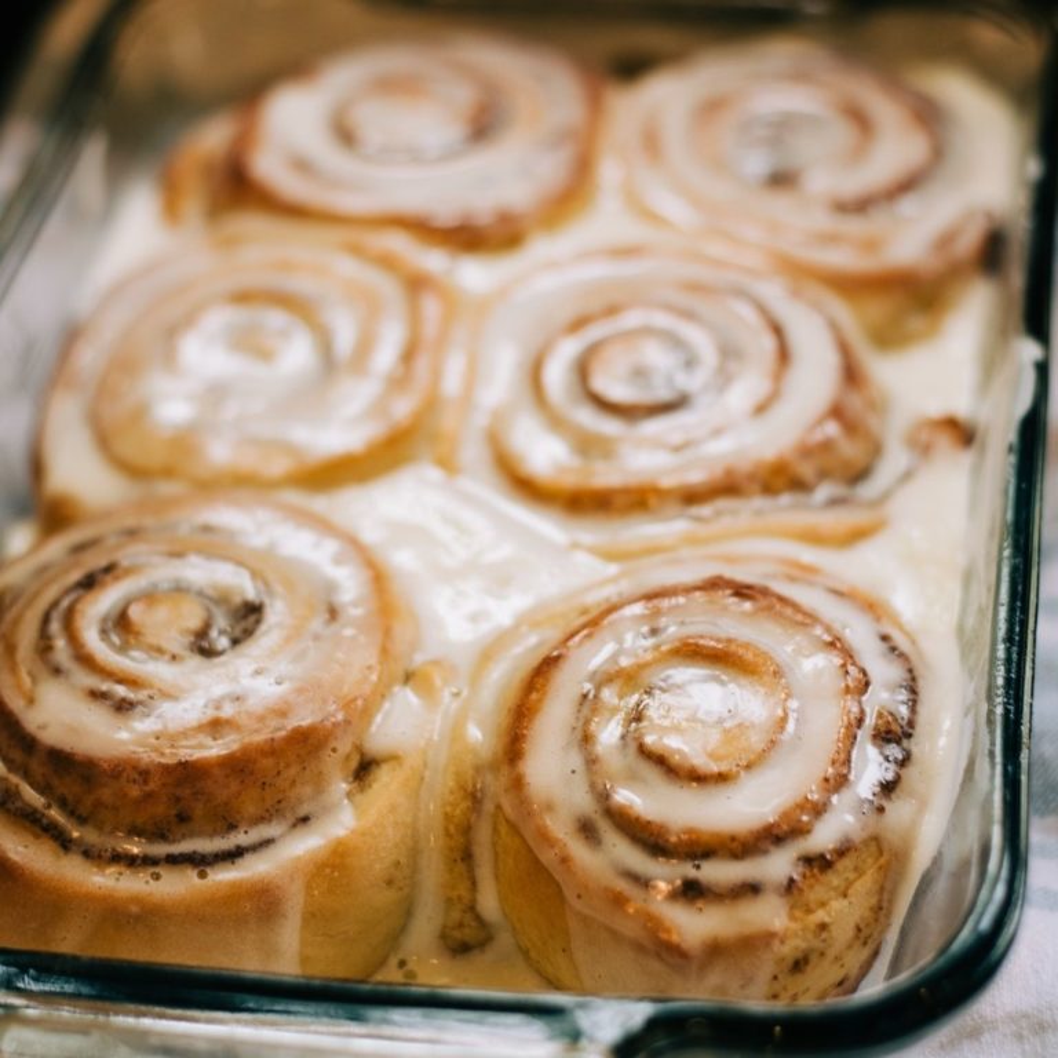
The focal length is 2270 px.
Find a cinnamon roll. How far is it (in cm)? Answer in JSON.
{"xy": [706, 781], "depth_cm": 41.9}
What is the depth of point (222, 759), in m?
0.428
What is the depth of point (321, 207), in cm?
56.2
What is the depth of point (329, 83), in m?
0.603
